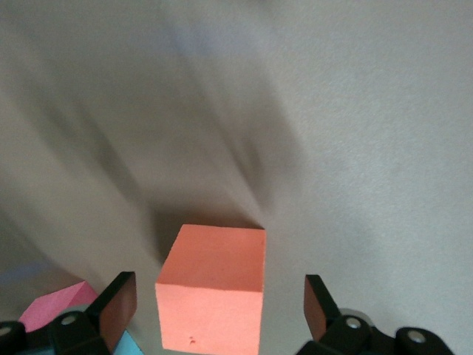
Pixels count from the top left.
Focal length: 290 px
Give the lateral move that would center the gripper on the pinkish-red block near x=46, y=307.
left: 14.9 centimeters
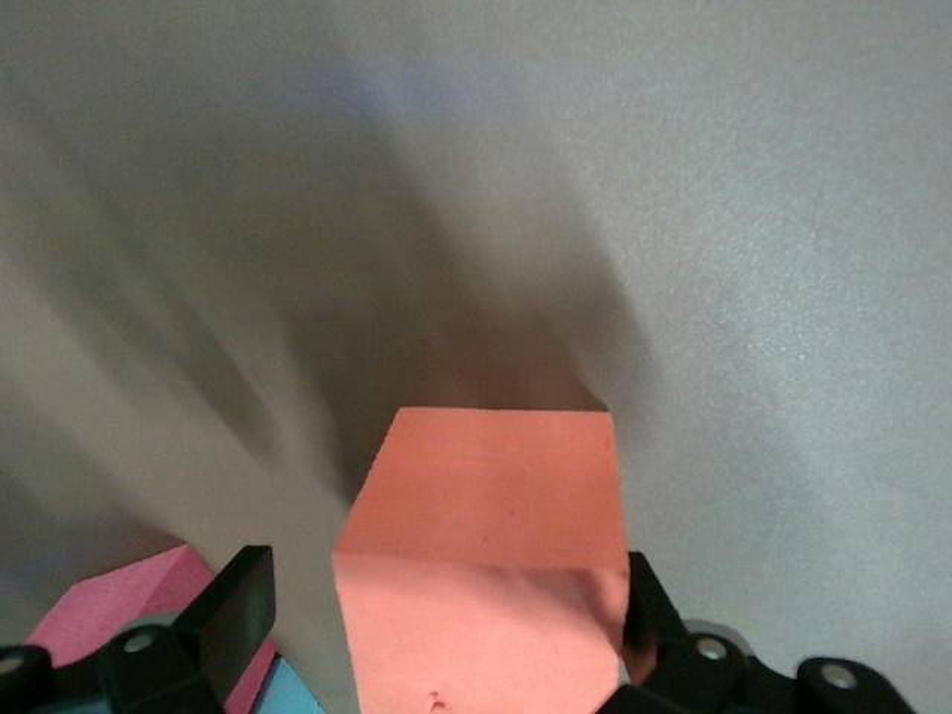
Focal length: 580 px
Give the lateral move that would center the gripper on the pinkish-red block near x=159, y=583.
left: 9.8 centimeters
